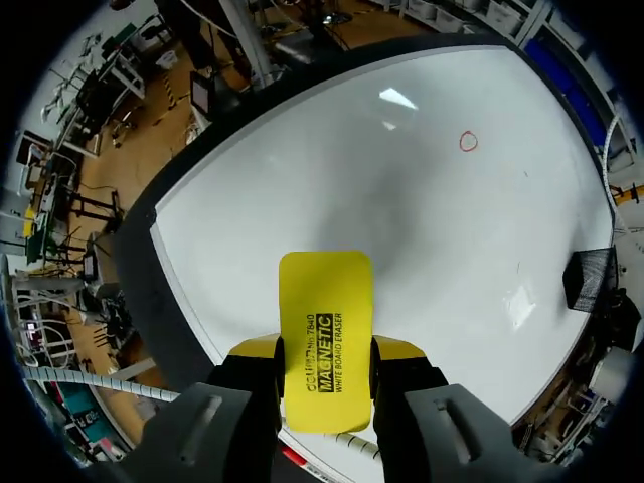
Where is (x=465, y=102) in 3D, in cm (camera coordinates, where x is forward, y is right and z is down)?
(19.0, 18.6, -19.4)

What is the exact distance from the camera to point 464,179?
184mm

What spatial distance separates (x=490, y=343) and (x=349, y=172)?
0.24 m

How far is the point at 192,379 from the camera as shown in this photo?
19.3 cm

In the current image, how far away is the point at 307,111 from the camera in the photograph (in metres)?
0.20

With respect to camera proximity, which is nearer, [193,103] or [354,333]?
[354,333]

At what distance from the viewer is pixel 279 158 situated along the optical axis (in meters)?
0.20

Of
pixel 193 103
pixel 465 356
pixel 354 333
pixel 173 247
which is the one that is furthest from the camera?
pixel 193 103

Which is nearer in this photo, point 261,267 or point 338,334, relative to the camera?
point 338,334

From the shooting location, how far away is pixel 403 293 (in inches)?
7.11

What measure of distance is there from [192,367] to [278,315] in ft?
0.50

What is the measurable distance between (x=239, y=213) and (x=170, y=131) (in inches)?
65.99

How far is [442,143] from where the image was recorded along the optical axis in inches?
7.42

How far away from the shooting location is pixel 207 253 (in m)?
0.20

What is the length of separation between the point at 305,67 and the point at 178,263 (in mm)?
299

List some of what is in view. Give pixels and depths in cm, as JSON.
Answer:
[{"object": "eraser", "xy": [324, 298], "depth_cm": 9.6}]

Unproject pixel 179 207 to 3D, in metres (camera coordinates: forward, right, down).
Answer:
(0.206, -0.176, -0.046)

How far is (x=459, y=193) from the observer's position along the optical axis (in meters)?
0.18
